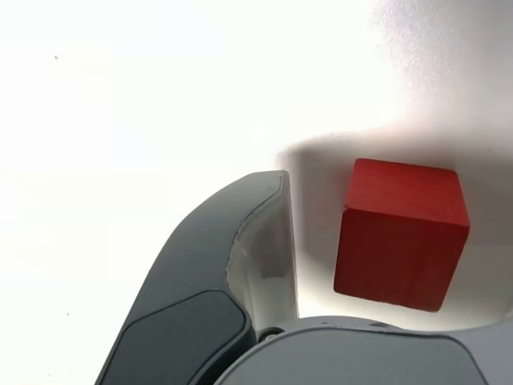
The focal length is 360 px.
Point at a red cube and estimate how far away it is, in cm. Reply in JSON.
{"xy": [404, 234], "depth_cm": 11.4}
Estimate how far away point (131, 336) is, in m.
0.067
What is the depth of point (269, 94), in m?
0.145
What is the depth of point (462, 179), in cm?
14.3
